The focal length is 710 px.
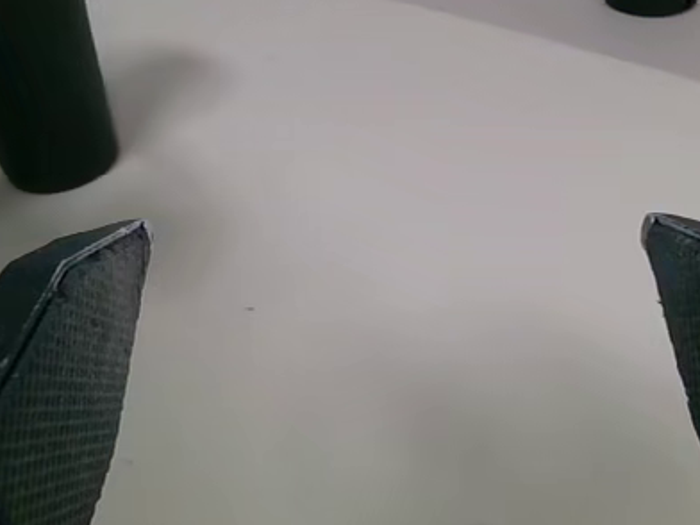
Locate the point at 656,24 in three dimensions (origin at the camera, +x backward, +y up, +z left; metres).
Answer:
(-0.453, 0.156, -0.200)

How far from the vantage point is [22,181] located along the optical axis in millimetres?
340

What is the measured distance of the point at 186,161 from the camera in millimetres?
362

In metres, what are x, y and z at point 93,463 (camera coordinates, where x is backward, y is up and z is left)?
(-0.078, -0.022, 0.028)

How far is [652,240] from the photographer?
10.2 cm

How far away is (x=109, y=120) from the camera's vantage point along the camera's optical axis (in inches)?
13.96

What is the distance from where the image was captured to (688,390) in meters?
0.09

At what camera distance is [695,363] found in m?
0.09

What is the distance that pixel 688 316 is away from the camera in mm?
92

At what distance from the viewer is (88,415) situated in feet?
0.25

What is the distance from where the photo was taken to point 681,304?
93mm
